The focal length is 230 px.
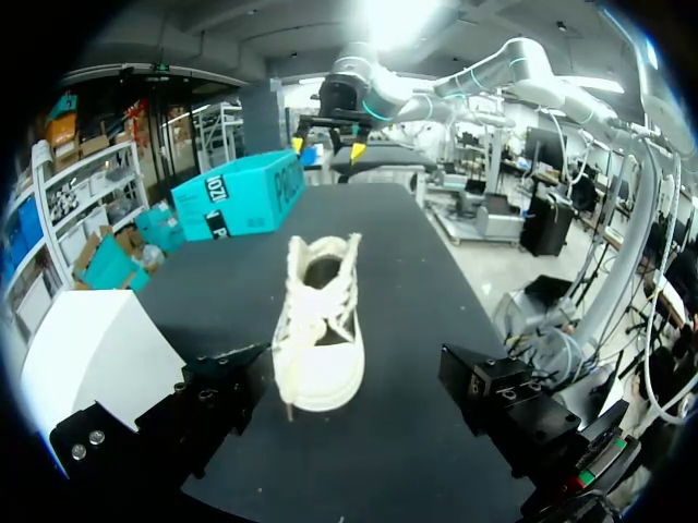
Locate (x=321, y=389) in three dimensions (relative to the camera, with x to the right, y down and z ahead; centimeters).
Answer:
(-3.1, 11.1, 18.8)

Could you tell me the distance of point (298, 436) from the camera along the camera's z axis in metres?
0.170

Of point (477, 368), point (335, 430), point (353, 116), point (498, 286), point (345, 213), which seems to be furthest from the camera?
point (498, 286)

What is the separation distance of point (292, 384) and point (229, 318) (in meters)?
0.170

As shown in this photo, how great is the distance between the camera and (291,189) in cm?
64.3

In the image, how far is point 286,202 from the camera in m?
0.597

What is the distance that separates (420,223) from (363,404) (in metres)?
0.451

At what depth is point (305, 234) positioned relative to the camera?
501mm

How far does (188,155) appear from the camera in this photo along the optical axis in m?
2.481

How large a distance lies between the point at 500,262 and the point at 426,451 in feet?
6.398

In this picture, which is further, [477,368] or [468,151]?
[468,151]

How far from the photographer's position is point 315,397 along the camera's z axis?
187 mm

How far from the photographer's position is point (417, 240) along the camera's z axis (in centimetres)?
47.8

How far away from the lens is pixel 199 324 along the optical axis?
0.280 meters

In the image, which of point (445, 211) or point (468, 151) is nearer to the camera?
point (445, 211)

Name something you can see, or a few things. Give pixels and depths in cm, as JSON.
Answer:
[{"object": "teal shoebox", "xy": [240, 196], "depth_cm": 45.9}]

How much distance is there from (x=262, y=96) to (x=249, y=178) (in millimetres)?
1547

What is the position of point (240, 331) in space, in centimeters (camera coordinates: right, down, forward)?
(-15.4, 8.6, 27.5)
